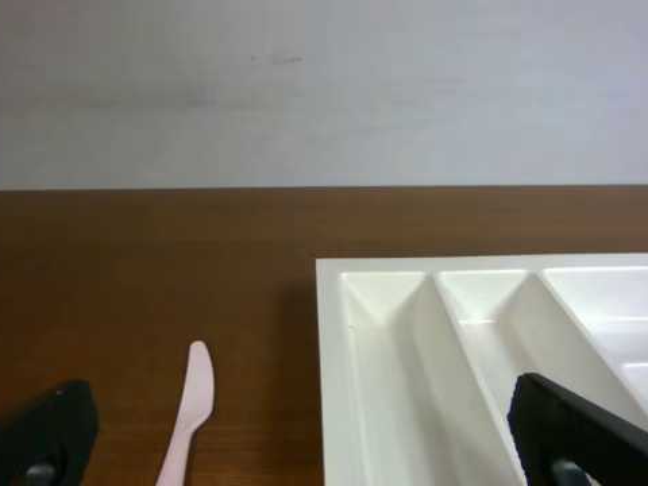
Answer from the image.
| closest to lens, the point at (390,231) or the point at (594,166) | the point at (390,231) |
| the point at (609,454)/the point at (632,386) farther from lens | the point at (632,386) |
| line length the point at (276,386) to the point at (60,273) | 27 centimeters |
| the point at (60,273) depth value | 43 centimeters |
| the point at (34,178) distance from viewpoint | 60 centimeters |
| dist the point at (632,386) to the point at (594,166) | 46 centimeters |
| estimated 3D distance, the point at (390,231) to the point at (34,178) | 50 centimeters |
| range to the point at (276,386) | 31 centimeters |
